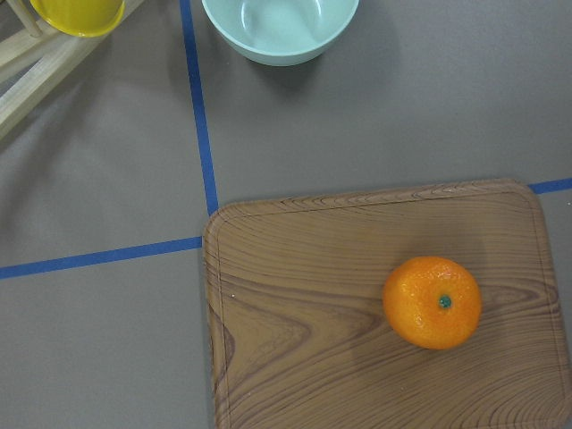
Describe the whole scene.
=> A grey surface is marked with strips of blue tape, and a brown wood-grain tray with rounded corners lies over part of it, holding an orange citrus fruit. A pale turquoise bowl is partly visible at the top. In the upper left corner there is a light wooden rack with a shiny yellow item on it.
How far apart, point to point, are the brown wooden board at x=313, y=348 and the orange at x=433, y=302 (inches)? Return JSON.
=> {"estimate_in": 4.0}
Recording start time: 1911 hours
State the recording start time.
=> 1911 hours
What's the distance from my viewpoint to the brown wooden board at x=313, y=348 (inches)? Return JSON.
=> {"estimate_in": 13.4}
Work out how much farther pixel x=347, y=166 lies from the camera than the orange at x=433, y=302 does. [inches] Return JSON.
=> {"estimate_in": 3.1}
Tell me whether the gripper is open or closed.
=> The gripper can't be seen in this photo, so I can't tell.
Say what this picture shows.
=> A small orange citrus fruit sits on a brown wood-grain tray, with part of a pale turquoise bowl and a yellow object on a wooden rack at the top of the view.
